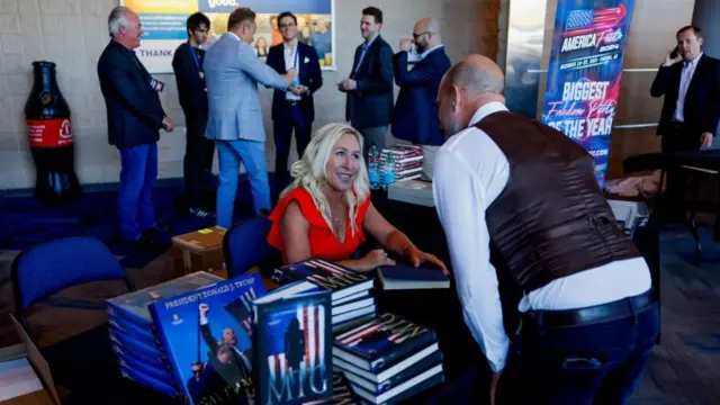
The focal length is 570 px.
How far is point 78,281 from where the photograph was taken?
6.81ft

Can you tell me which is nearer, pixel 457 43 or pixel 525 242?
pixel 525 242

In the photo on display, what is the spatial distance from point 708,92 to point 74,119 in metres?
5.79

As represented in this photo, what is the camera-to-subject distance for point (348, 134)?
6.95 ft

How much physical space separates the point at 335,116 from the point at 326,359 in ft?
18.5

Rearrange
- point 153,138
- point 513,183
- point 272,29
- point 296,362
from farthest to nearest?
point 272,29 > point 153,138 > point 513,183 > point 296,362

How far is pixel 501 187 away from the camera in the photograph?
1.29m

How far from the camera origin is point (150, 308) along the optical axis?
109 cm

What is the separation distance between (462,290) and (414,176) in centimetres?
195

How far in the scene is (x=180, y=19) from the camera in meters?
5.78

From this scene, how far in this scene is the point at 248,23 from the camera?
12.4ft

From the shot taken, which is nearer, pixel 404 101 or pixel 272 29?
pixel 404 101

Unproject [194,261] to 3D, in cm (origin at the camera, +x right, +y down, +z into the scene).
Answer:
(-92, 33, 319)

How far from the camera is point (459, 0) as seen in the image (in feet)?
21.4

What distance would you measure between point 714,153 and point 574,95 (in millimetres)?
1229

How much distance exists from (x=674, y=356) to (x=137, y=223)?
11.8 ft

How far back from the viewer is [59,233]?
4535 mm

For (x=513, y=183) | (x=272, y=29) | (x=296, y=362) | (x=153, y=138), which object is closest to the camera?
(x=296, y=362)

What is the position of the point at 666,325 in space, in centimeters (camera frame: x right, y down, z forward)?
(166, 67, 311)

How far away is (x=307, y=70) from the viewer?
5059 mm

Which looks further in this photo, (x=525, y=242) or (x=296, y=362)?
(x=525, y=242)

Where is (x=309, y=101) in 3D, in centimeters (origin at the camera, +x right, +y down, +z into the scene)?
(-44, -89, 510)

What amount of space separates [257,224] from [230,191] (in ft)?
6.28
